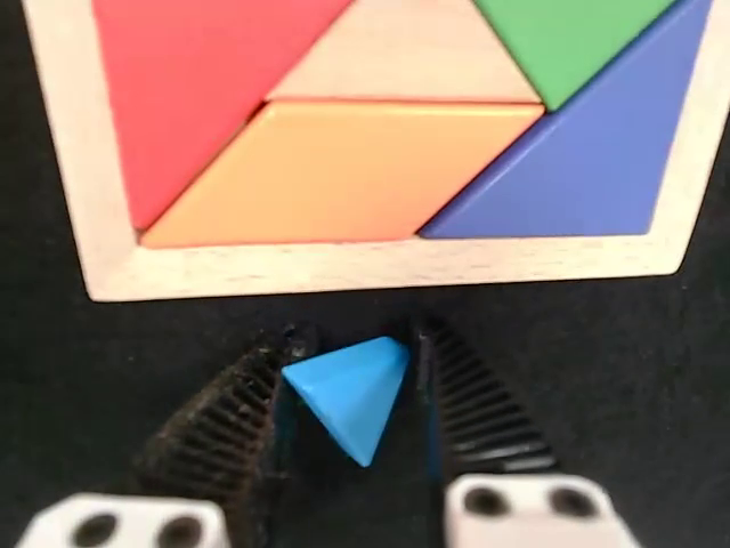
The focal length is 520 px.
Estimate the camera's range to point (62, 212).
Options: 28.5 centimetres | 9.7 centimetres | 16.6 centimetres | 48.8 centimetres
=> 9.7 centimetres
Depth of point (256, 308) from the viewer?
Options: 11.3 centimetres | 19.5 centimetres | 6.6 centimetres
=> 11.3 centimetres
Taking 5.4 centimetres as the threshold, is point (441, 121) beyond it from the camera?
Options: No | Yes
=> Yes
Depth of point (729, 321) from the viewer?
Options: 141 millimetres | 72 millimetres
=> 141 millimetres
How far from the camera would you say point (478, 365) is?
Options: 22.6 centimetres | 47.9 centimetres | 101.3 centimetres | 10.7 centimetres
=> 10.7 centimetres
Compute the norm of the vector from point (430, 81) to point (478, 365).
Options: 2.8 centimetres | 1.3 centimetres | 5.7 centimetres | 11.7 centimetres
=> 5.7 centimetres
